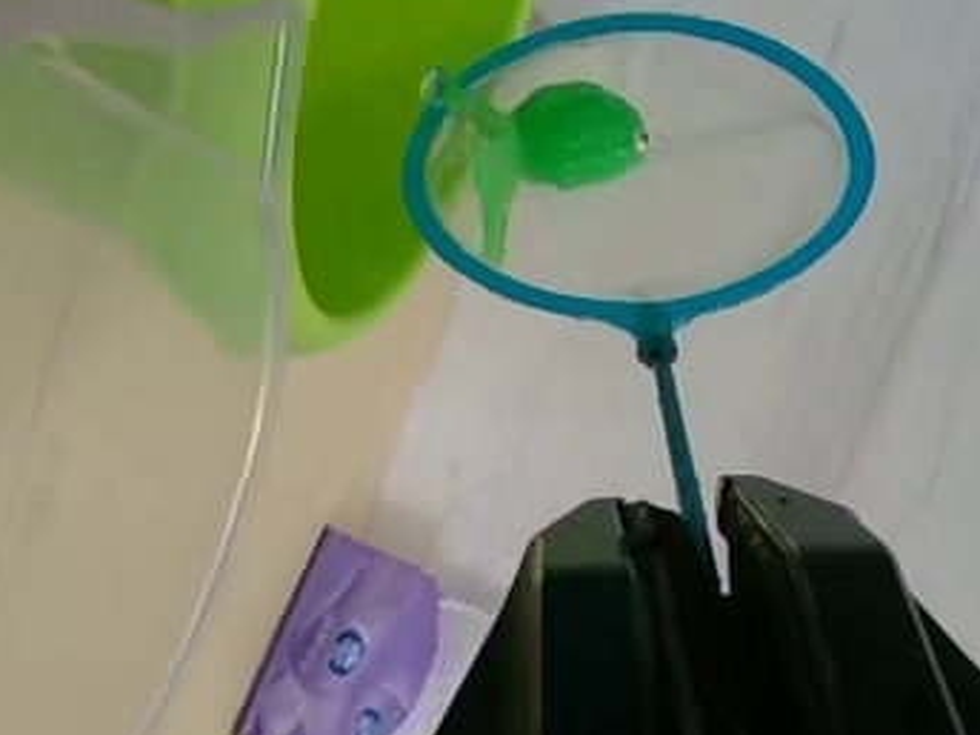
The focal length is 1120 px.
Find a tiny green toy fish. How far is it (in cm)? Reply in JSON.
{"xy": [575, 135], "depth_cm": 18.3}
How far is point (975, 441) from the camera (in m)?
0.61
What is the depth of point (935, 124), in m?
0.60
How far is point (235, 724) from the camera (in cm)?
60.5
